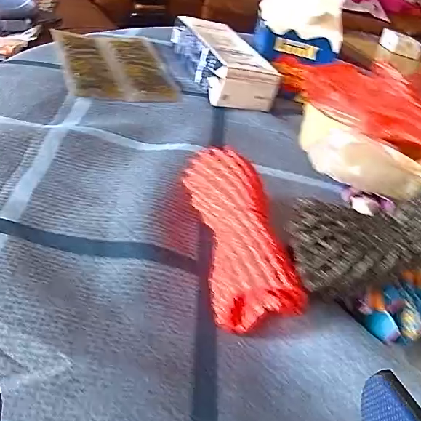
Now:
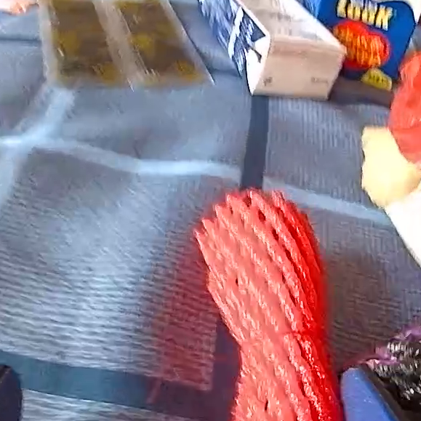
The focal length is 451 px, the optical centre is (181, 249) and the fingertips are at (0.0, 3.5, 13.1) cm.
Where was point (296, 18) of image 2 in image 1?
[245, 54]
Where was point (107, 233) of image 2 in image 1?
[124, 179]
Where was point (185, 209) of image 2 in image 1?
[172, 167]
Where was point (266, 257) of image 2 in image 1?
[225, 177]
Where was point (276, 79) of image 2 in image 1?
[231, 96]
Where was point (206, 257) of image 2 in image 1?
[188, 187]
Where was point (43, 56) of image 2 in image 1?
[64, 75]
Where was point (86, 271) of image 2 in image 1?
[113, 197]
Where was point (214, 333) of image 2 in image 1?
[196, 229]
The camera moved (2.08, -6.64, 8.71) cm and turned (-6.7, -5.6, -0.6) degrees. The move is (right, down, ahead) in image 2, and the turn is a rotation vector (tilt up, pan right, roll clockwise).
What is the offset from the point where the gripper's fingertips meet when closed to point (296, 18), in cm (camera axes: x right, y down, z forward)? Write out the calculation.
Match in image 1: (245, 54)
Lens distortion: too large to triangulate
Depth by eye ≈ 25.1 cm
Right of the camera ≈ 7.3 cm
Down from the camera ≈ -14.6 cm
Offset = (right, down, depth) - fingertips = (7.3, -14.6, 25.1) - (0.0, 3.5, 13.1) = (7.3, -18.1, 12.0) cm
Between the fingers? no
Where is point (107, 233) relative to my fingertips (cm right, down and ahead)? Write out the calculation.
Match in image 1: (124, 179)
Lens distortion: small
Without the rotation = (124, 179) rotated by (6.7, 5.6, 0.6) degrees = (169, 124)
Parallax in y = 124 - 233 = -109 px
Pixels from centre = 124 - 249 = -125 px
Depth = (focal length * move down - pixels from centre * move ahead) / parallax = (451 * (-6.64) - (-125) * 8.71) / (-109) = (-2994.64 - (-1088.75)) / (-109) = -1905.89 / (-109) = 17.5 cm
Right of the camera = (x - centre x) * depth / focal length = (107 - 181) * 17.5 / 451 = -2.9 cm
Down from the camera = (y - centre y) * depth / focal length = (233 - 249) * 17.5 / 451 = -0.6 cm
Offset = (right, down, depth) - fingertips = (-2.9, -0.6, 17.5) - (0.0, 3.5, 13.1) = (-2.9, -4.1, 4.4) cm
Between the fingers? no
